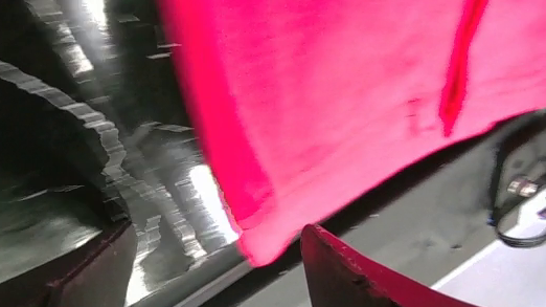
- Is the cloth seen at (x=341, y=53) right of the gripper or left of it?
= right
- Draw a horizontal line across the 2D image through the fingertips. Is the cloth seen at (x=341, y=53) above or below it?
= above
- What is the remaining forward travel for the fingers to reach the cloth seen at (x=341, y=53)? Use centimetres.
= 4.4
